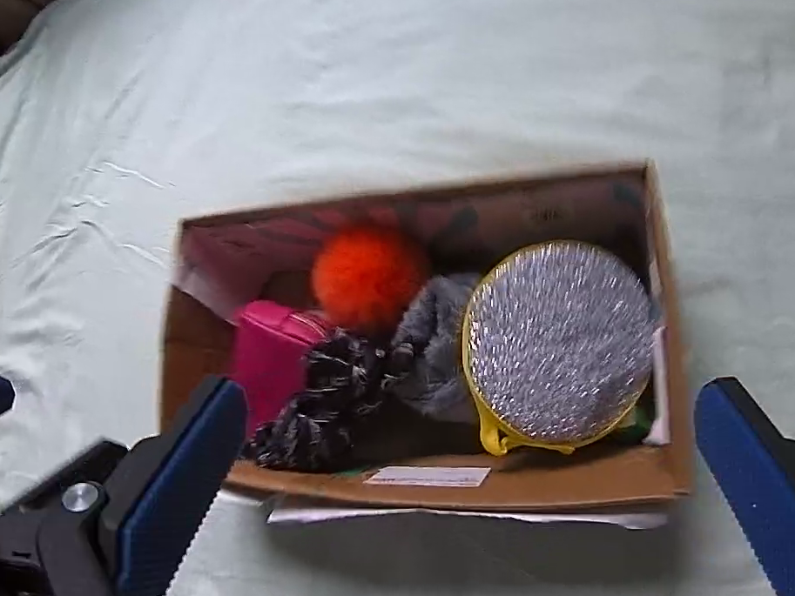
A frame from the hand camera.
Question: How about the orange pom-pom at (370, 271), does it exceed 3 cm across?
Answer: yes

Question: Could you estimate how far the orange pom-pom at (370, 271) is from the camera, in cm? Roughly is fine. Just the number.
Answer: 31

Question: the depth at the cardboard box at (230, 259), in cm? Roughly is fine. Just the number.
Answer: 37

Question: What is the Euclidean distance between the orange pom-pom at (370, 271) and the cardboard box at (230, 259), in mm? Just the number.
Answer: 137

